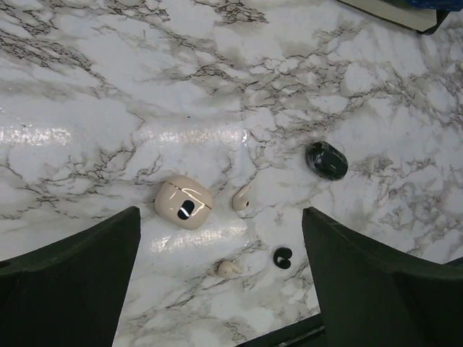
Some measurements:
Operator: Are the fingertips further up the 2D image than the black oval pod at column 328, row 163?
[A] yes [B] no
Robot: [B]
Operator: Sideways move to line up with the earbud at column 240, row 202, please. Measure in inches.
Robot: right by 0.6 inches
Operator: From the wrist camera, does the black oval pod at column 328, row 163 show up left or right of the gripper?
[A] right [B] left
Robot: [A]
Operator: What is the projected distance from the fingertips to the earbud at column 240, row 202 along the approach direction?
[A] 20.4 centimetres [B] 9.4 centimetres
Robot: [B]
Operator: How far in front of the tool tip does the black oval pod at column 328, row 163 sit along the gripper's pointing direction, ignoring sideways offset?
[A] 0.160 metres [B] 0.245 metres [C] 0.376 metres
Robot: [A]
